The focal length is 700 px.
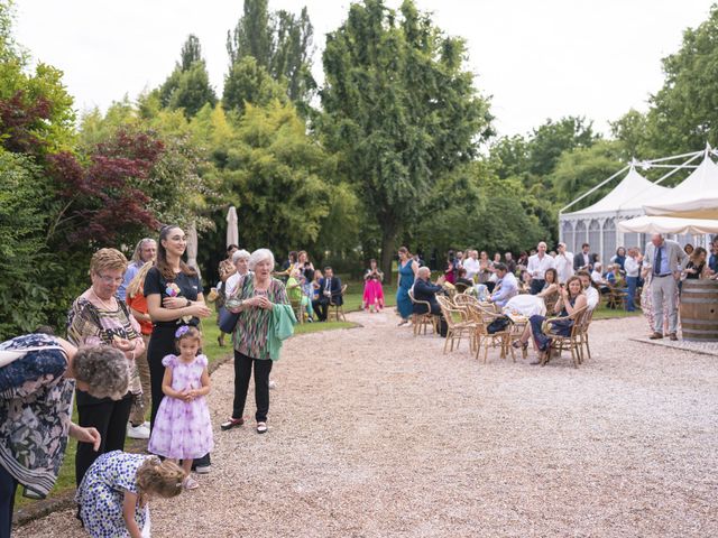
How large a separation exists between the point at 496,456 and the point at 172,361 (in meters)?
2.55

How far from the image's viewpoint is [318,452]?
564 cm

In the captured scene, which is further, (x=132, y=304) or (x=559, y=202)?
(x=559, y=202)

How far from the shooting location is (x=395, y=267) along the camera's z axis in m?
44.4

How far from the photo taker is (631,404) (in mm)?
7262

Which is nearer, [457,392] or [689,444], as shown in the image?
[689,444]

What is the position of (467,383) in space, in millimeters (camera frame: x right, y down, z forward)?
(1304, 1385, 8477)

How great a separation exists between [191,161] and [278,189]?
13.8 meters

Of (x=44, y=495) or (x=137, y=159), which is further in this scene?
(x=137, y=159)

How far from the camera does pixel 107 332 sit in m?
4.13

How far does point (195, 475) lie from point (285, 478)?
637 mm

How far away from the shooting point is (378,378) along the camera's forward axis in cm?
892

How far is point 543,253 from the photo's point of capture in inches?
590

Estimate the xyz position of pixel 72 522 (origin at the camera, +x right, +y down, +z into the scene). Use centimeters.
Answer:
(-170, 150, 417)

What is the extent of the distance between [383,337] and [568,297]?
4138 millimetres

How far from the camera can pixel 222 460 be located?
539cm

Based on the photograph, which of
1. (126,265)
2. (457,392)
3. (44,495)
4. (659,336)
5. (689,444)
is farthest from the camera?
(659,336)

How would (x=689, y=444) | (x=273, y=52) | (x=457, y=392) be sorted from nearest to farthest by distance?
(x=689, y=444)
(x=457, y=392)
(x=273, y=52)

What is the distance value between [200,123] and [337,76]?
582cm

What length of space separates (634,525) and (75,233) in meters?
6.59

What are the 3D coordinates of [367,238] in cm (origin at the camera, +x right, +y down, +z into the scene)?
(40, -145, 3309)

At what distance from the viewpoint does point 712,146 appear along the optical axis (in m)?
32.4

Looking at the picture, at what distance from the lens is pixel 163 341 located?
199 inches
